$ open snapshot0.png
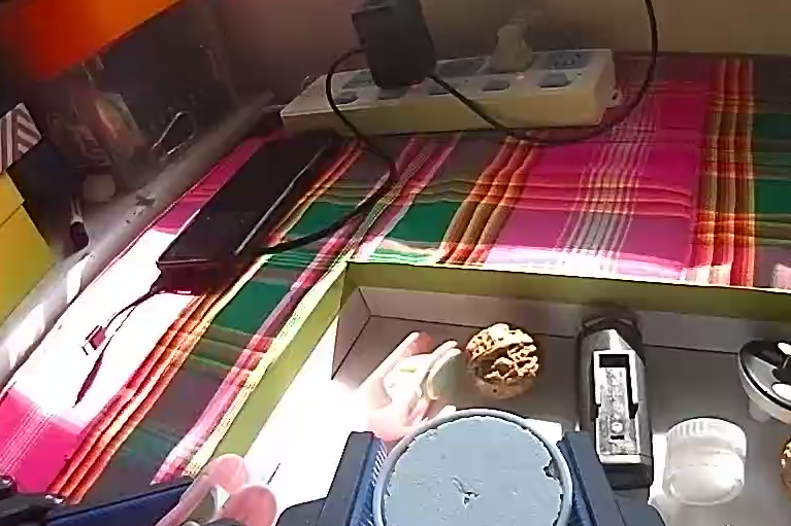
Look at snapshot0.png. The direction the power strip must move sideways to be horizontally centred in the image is left.
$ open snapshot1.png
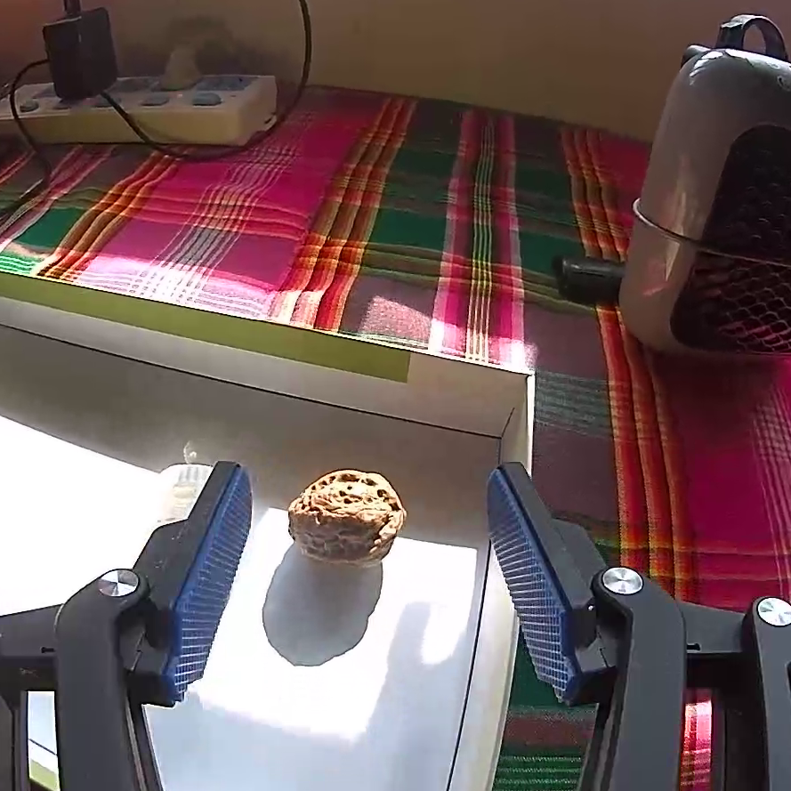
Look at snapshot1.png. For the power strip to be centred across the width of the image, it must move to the right.
